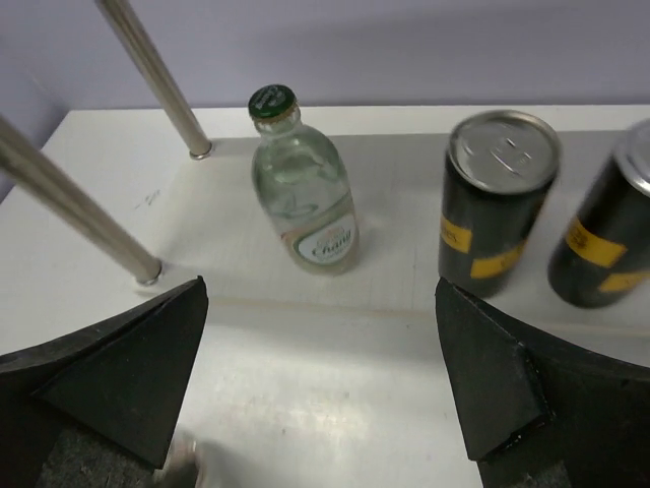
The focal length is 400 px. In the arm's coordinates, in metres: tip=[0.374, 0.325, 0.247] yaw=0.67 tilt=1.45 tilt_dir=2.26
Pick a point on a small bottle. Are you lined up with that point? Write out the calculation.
Small bottle: pixel (301, 185)
Spot straight below the gripper: (382, 409)
Gap right in the picture ≈ -0.027 m
Gap up in the picture ≈ 0.106 m
Picture right, in the arm's axes = (cos(yaw), sin(yaw)) = (cos(0.67), sin(0.67)) = (0.784, 0.621)
Picture up, in the arm's axes = (-sin(yaw), cos(yaw)) = (-0.621, 0.784)
Move = gap right * picture right + gap up * picture up = -0.027 * (0.784, 0.621) + 0.106 * (-0.621, 0.784) = (-0.087, 0.066) m
Target = tip + move = (0.374, 0.325) + (-0.087, 0.066) = (0.287, 0.391) m
Distance to move = sqrt((-0.087)^2 + 0.066^2) = 0.109 m
Lined up (within 0.02 m)? 0.109 >= 0.02, so no
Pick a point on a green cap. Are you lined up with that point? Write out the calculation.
Green cap: pixel (271, 102)
Spot straight below the gripper: (382, 409)
Gap right in the picture ≈ -0.030 m
Gap up in the picture ≈ 0.120 m
Picture right, in the arm's axes = (cos(yaw), sin(yaw)) = (cos(0.67), sin(0.67)) = (0.784, 0.621)
Picture up, in the arm's axes = (-sin(yaw), cos(yaw)) = (-0.621, 0.784)
Move = gap right * picture right + gap up * picture up = -0.030 * (0.784, 0.621) + 0.120 * (-0.621, 0.784) = (-0.098, 0.075) m
Target = tip + move = (0.374, 0.325) + (-0.098, 0.075) = (0.276, 0.400) m
Distance to move = sqrt((-0.098)^2 + 0.075^2) = 0.123 m
Lined up (within 0.02 m)? 0.123 >= 0.02, so no
